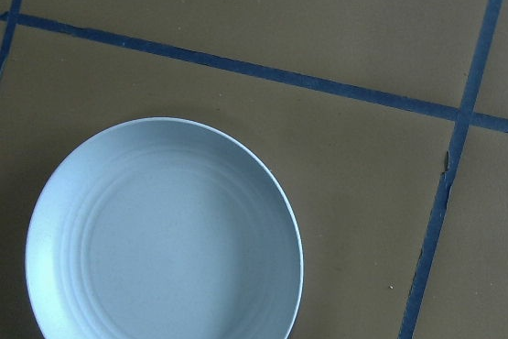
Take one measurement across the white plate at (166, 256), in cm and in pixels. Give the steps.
Real size: about 22.0 cm
Opposite edges: (26, 262), (302, 262)
Size in pixels = 302 - 26 = 276 px
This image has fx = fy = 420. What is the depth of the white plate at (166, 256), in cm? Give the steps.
Distance = focal length * real size / size in pixels = 420 * 22.0 / 276 = 33.5 cm
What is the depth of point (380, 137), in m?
0.33
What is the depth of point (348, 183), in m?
0.33
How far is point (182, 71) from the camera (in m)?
0.35
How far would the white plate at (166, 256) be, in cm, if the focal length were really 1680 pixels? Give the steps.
Distance = focal length * real size / size in pixels = 1680 * 22.0 / 276 = 133.9 cm
